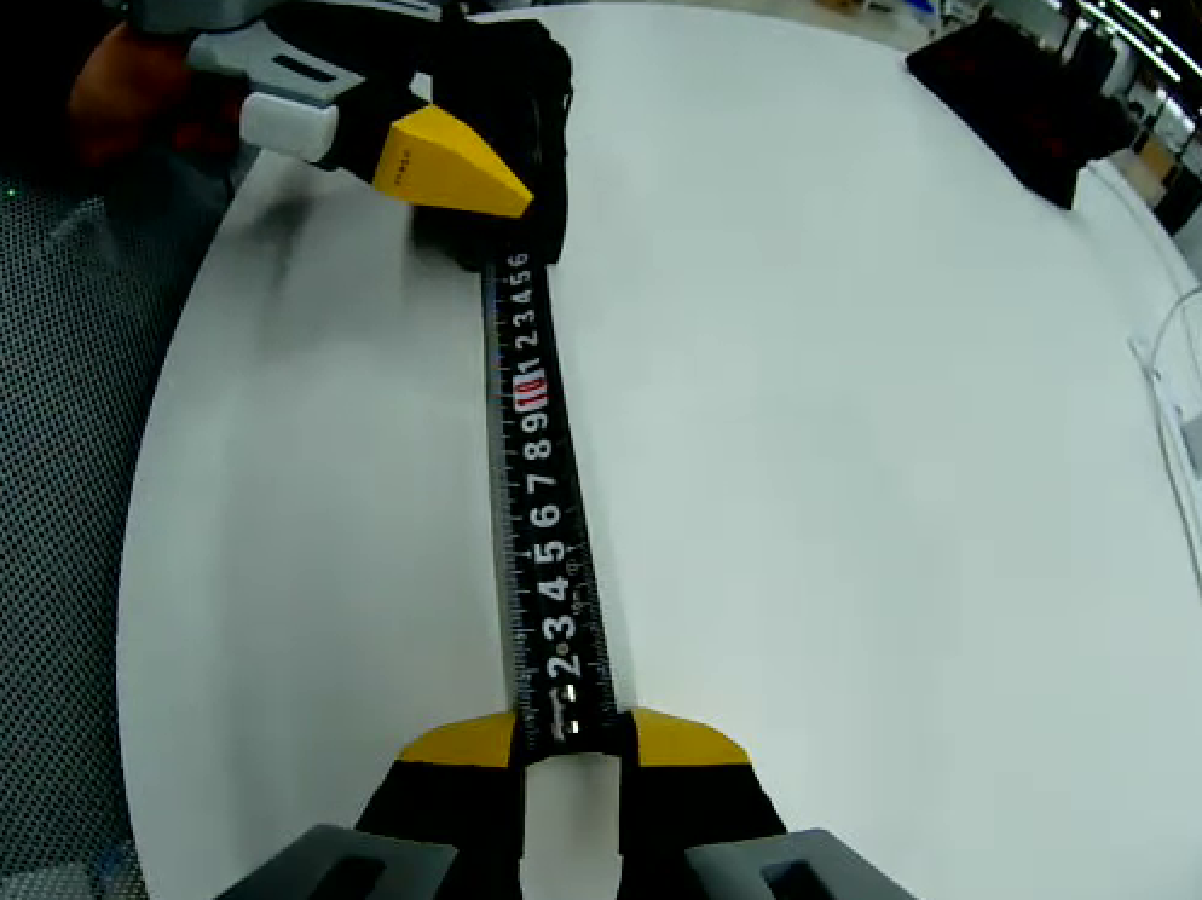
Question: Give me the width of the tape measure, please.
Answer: about 2.3 cm

